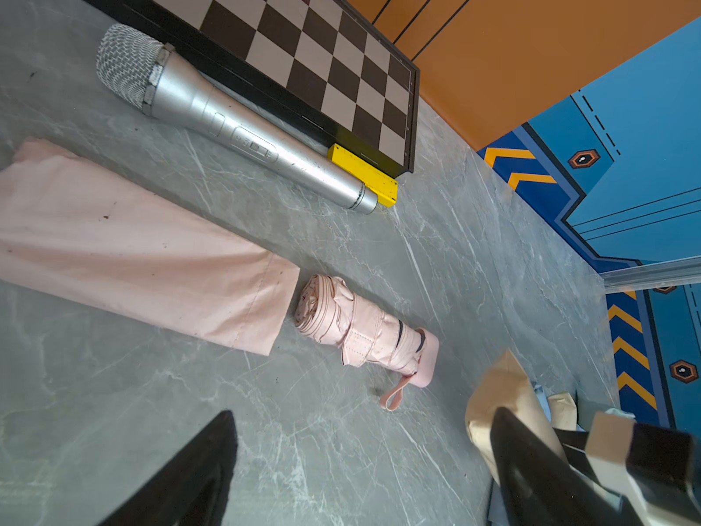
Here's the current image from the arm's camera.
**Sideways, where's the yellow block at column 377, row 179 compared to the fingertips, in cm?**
About 1.2 centimetres to the right.

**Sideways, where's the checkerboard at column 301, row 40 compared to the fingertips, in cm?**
About 6.3 centimetres to the left.

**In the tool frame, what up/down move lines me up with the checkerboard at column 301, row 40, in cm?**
In the end effector's frame, the vertical correction needed to align with the checkerboard at column 301, row 40 is 13.5 centimetres up.

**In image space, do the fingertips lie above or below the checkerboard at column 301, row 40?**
The fingertips appear below the checkerboard at column 301, row 40 in the image.

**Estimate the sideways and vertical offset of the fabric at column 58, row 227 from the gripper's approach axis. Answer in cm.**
In gripper coordinates, pointing the fingers straight at the fabric at column 58, row 227 calls for a shift of 17.6 centimetres to the left and 2.7 centimetres up.

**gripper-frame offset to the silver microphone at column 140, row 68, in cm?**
Go 14.7 centimetres to the left, 10.5 centimetres up and 16.1 centimetres forward.

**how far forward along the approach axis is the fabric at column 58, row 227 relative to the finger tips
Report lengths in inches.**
That'd be 3.7 inches.

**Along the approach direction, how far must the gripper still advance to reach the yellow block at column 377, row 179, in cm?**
27.8 centimetres or so.

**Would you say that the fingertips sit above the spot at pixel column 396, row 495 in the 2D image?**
Yes.

